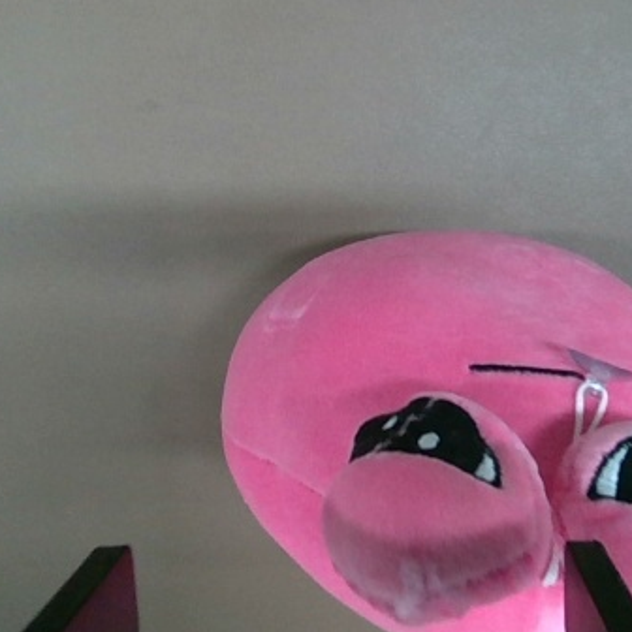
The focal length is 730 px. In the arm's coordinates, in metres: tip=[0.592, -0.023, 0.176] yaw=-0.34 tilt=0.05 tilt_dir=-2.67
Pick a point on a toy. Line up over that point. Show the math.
Toy: at (456, 403)
Spot straight below the gripper: (351, 553)
Gap right in the image ≈ 0.024 m
Gap up in the image ≈ 0.027 m
Image right, in the arm's axes = (cos(yaw), sin(yaw)) = (cos(-0.34), sin(-0.34)) = (0.943, -0.333)
Image up, in the arm's axes = (-sin(yaw), cos(yaw)) = (0.333, 0.943)
Move = gap right × image right + gap up × image up = 0.024 × (0.943, -0.333) + 0.027 × (0.333, 0.943) = (0.032, 0.017) m
Target = tip + move = (0.592, -0.023) + (0.032, 0.017) = (0.624, -0.006) m
Distance to move = √(0.032² + 0.017²) = 0.036 m
Lined up already (within 0.02 m)? 0.036 ≥ 0.02, so no
